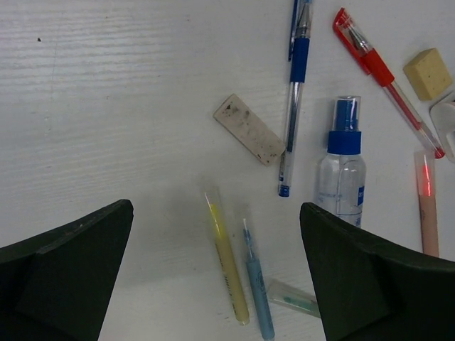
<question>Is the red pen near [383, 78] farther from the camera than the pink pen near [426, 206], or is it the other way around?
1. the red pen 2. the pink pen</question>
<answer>2.</answer>
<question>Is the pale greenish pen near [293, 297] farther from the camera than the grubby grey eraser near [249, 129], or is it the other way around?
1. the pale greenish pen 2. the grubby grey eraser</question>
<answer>1.</answer>
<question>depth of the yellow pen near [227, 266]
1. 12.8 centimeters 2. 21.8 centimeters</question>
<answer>2.</answer>
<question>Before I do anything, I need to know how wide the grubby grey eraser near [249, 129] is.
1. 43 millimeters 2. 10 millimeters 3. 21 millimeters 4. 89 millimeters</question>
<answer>3.</answer>
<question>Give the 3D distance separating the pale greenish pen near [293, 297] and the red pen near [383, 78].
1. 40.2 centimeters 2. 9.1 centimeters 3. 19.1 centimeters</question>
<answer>3.</answer>
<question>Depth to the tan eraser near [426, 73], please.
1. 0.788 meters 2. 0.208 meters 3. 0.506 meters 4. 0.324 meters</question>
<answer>2.</answer>
